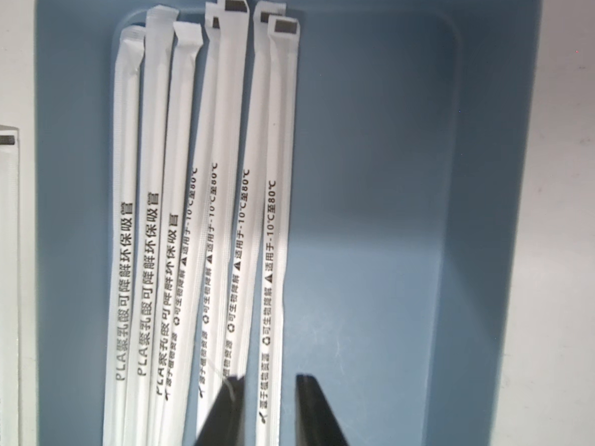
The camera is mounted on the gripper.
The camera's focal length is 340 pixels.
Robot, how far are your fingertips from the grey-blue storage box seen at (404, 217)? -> 4.0 in
